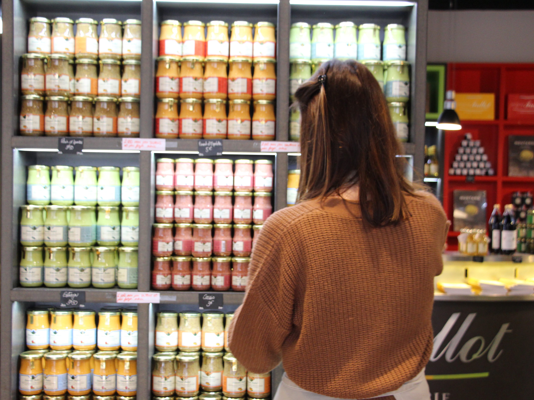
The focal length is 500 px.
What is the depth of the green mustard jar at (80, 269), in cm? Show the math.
Opposite edges: (79, 247), (79, 287)
Actual size: about 18.5 cm
Apparent size = 287 - 247 = 40 px
Depth = focal length * actual size / apparent size = 500 * 18.5 / 40 = 231.2 cm
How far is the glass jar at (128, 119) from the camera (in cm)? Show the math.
Opposite edges: (128, 96), (128, 137)
Actual size: about 18.4 cm
Apparent size = 137 - 96 = 41 px
Depth = focal length * actual size / apparent size = 500 * 18.4 / 41 = 224.4 cm
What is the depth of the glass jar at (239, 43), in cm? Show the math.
Opposite edges: (241, 21), (241, 58)
Actual size: about 17.4 cm
Apparent size = 58 - 21 = 37 px
Depth = focal length * actual size / apparent size = 500 * 17.4 / 37 = 235.1 cm
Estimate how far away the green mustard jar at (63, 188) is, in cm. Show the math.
Opposite edges: (62, 165), (62, 205)
Actual size: about 18.3 cm
Apparent size = 205 - 165 = 40 px
Depth = focal length * actual size / apparent size = 500 * 18.3 / 40 = 228.8 cm
